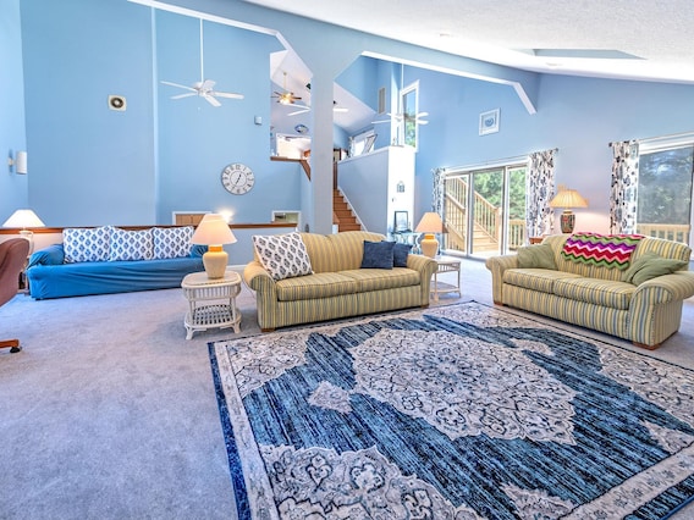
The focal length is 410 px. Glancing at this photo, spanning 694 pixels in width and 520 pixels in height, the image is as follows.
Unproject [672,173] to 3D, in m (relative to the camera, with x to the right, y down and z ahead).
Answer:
(4.47, -1.18, 5.42)

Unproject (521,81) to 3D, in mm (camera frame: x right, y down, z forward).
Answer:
(2991, -3068, 6875)

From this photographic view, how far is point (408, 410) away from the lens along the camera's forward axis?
2309 millimetres

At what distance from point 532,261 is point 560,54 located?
255 cm

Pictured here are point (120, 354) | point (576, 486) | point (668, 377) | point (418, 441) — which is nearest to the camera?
point (576, 486)

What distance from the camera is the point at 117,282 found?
217 inches

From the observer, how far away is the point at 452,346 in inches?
132

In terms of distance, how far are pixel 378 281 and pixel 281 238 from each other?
111 cm

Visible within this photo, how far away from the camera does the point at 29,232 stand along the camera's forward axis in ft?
19.0

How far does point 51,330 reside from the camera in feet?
12.8

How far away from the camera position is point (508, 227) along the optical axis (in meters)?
8.23

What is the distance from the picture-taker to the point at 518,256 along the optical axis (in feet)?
15.7

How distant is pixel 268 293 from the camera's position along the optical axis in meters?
3.74

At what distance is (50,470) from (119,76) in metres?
7.22

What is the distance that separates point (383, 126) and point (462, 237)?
13.9 feet

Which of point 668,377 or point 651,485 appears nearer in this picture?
point 651,485

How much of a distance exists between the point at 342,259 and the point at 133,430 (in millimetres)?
2894

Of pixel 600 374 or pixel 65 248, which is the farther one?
pixel 65 248

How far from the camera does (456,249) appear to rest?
31.9 feet

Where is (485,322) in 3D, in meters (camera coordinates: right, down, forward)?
(1.39, 0.63, 4.01)

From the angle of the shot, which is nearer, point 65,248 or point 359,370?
point 359,370

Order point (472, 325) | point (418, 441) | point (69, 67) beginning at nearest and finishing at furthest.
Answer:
point (418, 441), point (472, 325), point (69, 67)

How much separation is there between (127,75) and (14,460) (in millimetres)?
7113
